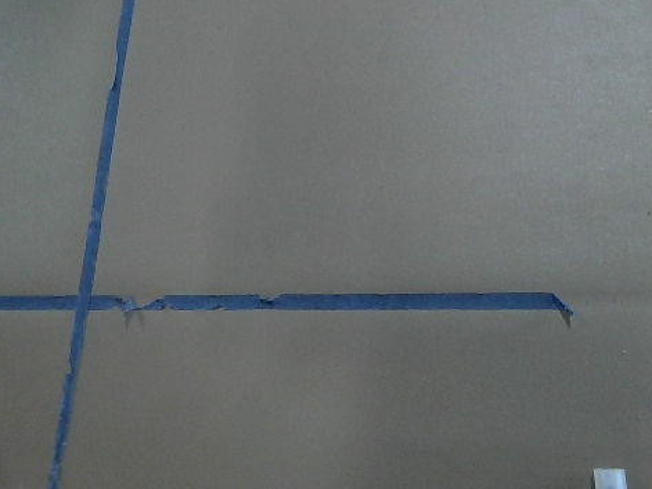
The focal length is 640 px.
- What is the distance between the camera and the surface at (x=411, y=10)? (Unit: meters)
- Depth: 0.447 meters.
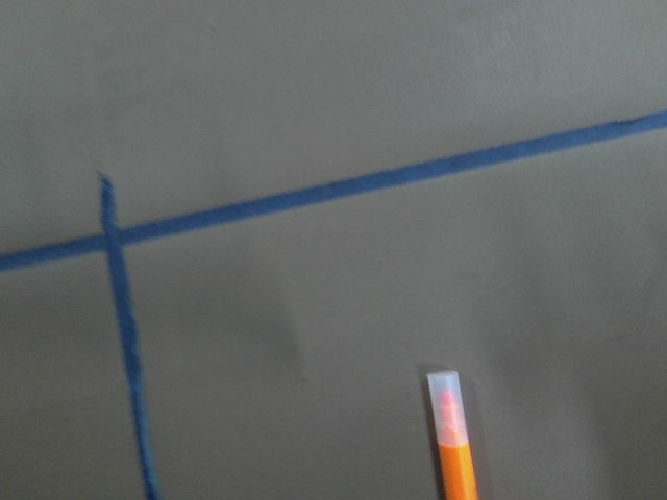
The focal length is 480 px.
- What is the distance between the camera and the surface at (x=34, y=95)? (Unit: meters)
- Depth: 0.282 meters.
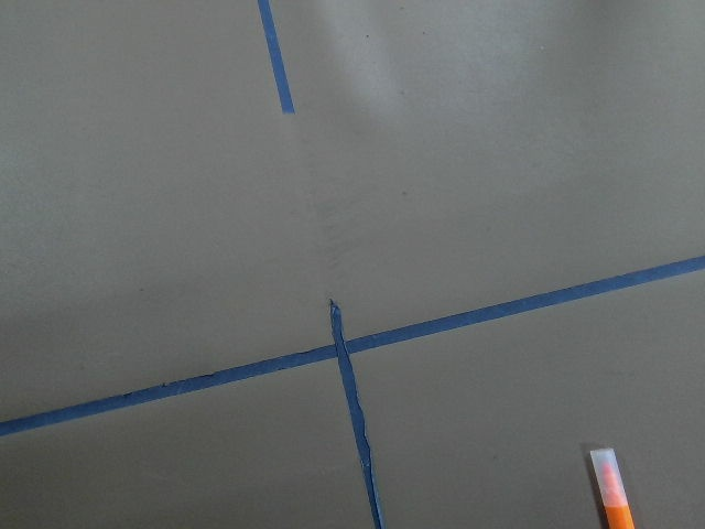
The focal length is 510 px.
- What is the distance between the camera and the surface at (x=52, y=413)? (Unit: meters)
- Depth: 0.386 meters.
